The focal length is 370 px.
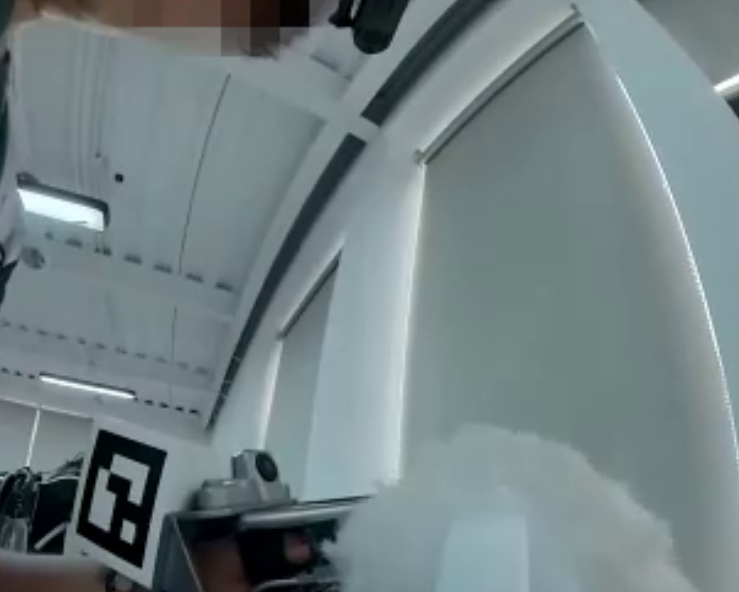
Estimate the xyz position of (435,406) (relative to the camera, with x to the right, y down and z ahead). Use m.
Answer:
(0.148, 0.254, 0.842)

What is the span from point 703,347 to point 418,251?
0.979 m

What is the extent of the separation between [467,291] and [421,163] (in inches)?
32.51

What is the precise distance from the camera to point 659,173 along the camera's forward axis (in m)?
0.531

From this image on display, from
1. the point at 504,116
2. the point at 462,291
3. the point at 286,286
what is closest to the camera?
the point at 462,291

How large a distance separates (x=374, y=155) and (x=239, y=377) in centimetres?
278.3

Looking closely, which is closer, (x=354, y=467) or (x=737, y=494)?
(x=737, y=494)

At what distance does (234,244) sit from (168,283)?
27.63 inches

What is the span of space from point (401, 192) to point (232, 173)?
3.862 ft

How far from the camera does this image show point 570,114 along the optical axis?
0.848 m

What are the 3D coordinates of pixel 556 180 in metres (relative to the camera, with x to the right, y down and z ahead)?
(0.386, -0.277, 0.782)

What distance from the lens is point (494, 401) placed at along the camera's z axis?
66.1 cm

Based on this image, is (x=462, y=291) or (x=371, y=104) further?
(x=371, y=104)

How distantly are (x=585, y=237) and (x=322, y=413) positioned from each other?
2.661ft

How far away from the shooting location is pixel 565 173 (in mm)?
764

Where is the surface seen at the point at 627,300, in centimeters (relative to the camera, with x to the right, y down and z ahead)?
(38.1, -1.7, 48.7)

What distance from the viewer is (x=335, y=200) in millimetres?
1986

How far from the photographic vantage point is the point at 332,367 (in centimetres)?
111.6

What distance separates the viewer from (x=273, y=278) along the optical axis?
2807mm

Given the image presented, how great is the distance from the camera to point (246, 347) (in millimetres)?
3512

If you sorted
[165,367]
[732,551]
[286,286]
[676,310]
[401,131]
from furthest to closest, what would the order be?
[165,367], [286,286], [401,131], [676,310], [732,551]

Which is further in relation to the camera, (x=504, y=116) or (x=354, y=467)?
(x=504, y=116)

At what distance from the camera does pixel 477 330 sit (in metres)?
0.808
